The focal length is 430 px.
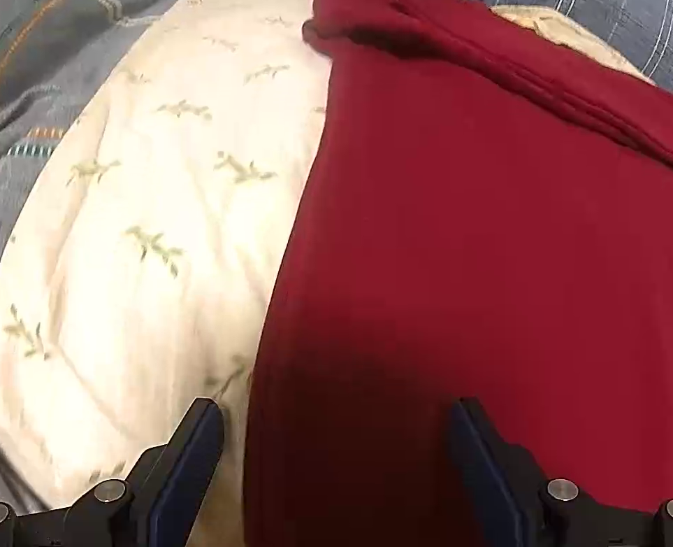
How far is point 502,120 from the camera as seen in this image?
8.81 inches

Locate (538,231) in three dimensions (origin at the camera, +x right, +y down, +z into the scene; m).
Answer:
(0.092, -0.020, 0.184)

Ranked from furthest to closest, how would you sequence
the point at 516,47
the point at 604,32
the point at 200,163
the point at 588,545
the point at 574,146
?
the point at 604,32, the point at 516,47, the point at 574,146, the point at 200,163, the point at 588,545

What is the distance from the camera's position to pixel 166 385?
135mm

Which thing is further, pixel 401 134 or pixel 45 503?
pixel 401 134

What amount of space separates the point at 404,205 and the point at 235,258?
72mm

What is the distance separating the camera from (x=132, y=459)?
124mm

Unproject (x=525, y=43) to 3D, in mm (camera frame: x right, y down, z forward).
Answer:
(143, -176, 275)

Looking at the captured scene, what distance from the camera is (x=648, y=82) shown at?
0.322 meters

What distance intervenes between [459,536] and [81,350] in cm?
14.3

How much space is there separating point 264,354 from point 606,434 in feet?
0.453

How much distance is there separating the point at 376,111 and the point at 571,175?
11.3cm

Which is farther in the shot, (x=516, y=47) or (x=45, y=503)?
(x=516, y=47)

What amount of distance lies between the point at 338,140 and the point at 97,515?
0.569ft

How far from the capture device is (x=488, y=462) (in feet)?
0.283

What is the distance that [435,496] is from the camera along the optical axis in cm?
12.0

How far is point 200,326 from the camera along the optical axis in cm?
14.6

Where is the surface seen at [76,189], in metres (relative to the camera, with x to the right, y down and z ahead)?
(-0.117, -0.039, 0.169)

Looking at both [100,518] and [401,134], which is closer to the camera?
[100,518]

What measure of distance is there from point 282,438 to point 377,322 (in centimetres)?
5.1

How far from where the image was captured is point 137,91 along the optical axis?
0.214m

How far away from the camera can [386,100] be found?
21.3 centimetres

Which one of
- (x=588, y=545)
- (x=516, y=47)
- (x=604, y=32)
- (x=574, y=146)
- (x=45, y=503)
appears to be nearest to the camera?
(x=588, y=545)
